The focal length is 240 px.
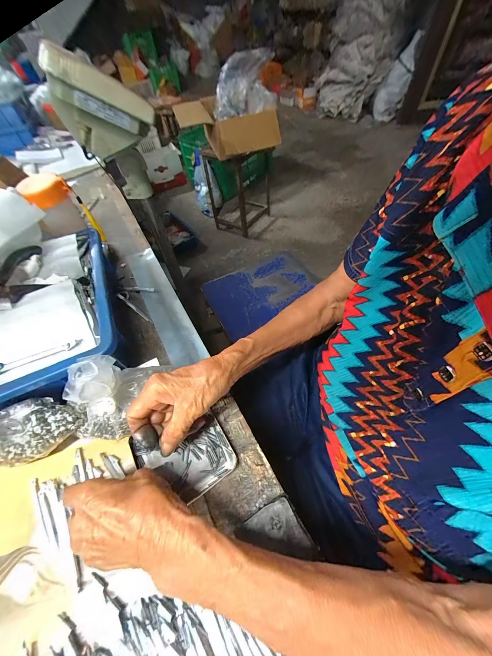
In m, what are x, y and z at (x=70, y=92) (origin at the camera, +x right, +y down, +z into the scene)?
(-0.297, -0.400, 0.410)

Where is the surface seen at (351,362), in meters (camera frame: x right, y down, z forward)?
(0.113, 0.037, 0.259)

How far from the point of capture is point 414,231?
0.200m

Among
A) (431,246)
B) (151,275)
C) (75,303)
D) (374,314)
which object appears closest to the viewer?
(431,246)

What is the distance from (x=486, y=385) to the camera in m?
0.156

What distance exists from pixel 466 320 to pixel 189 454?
0.920 ft

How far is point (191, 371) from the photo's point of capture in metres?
0.244

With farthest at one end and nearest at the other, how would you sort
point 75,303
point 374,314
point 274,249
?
point 274,249
point 75,303
point 374,314

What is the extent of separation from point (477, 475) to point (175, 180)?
2.779 meters

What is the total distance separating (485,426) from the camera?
16.7cm

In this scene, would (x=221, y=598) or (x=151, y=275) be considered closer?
(x=221, y=598)

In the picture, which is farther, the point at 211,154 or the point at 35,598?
the point at 211,154

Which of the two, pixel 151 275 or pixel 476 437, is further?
pixel 151 275

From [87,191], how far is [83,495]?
0.850 m

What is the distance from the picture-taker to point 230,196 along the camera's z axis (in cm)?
193.9

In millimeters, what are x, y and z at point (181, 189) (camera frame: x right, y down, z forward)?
(-591, -1271, 2216)

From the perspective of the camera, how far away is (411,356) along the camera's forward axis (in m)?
0.212

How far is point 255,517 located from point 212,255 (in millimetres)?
1499

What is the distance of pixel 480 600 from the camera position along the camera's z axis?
0.148m

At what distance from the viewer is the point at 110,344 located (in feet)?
0.908

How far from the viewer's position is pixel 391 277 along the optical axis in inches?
9.24

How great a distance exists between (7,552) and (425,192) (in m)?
0.494

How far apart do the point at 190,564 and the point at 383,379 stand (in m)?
0.209
